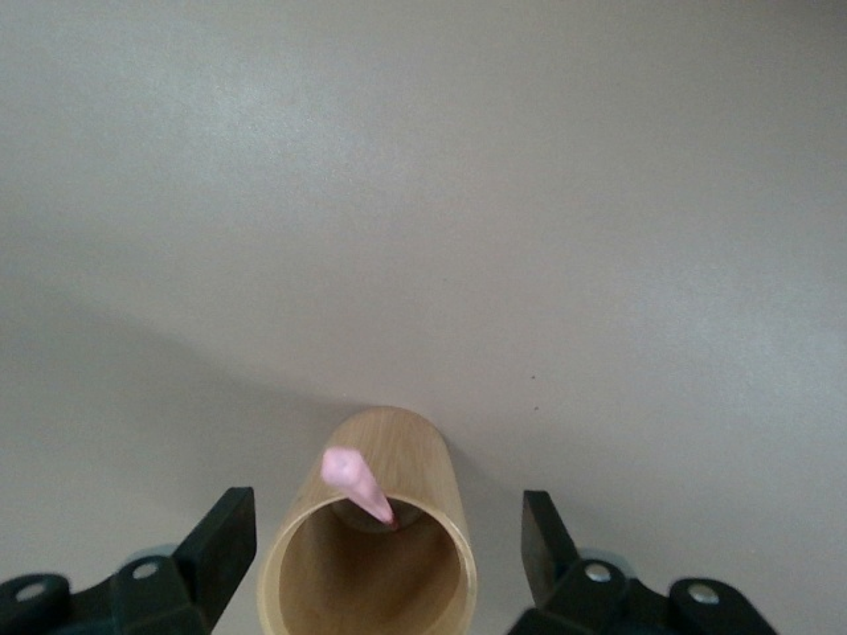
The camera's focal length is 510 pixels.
<question>What left/right and up/down correction puts the pink chopstick near (356,483) dead ahead of the jaws?</question>
<answer>left by 0.2 inches, up by 1.3 inches</answer>
